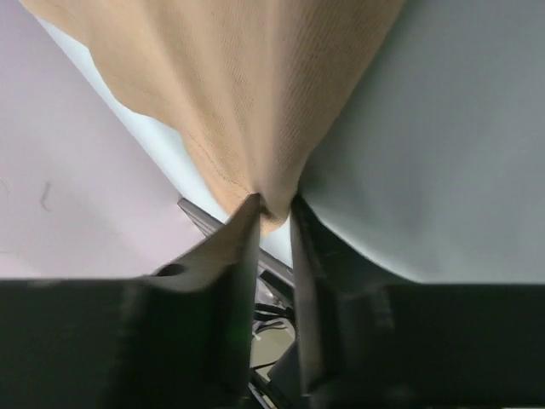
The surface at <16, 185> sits thirty-seven centimetres from the camera.
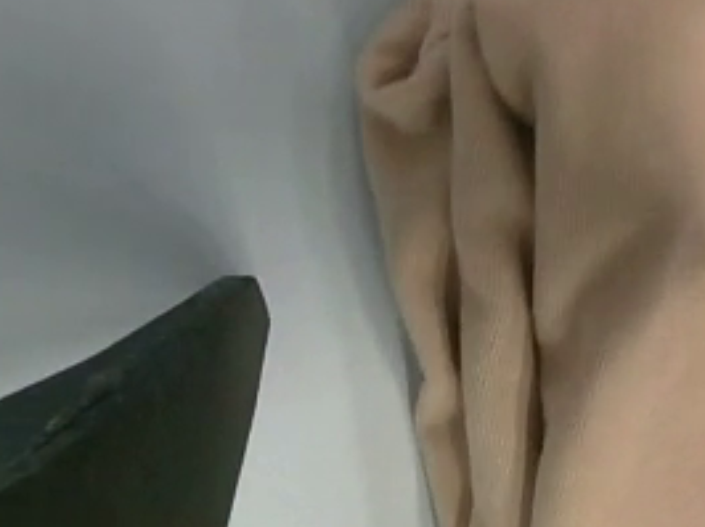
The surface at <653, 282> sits fifteen centimetres from the camera.
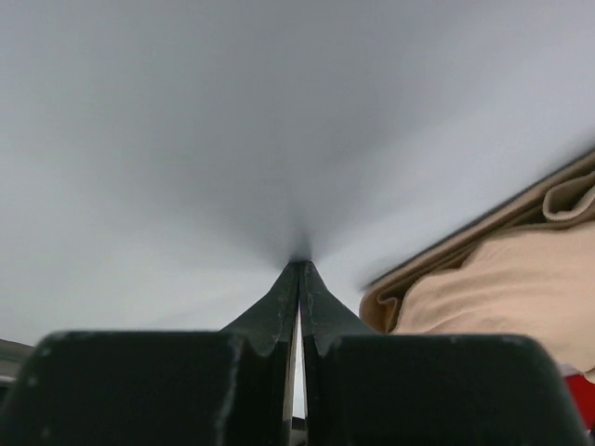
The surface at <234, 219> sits twelve centimetres from the camera.
